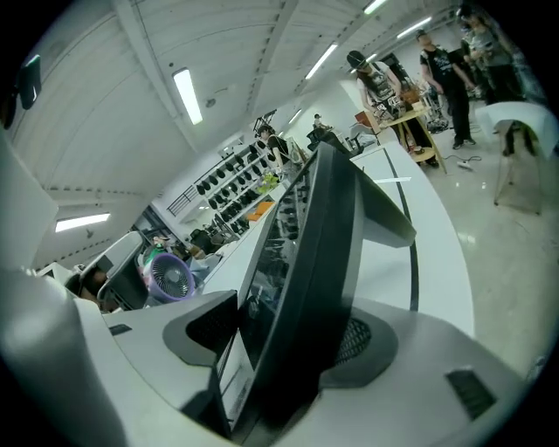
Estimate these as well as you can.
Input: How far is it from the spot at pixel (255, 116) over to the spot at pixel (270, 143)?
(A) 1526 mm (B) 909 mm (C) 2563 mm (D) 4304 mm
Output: C
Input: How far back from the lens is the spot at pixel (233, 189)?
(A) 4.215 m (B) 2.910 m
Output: B
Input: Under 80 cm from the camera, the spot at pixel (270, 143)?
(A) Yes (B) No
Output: B
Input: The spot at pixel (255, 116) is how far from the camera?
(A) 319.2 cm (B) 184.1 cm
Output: A
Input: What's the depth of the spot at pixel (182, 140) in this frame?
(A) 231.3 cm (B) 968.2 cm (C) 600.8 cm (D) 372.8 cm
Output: A
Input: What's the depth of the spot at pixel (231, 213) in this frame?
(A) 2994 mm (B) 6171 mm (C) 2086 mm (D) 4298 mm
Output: A
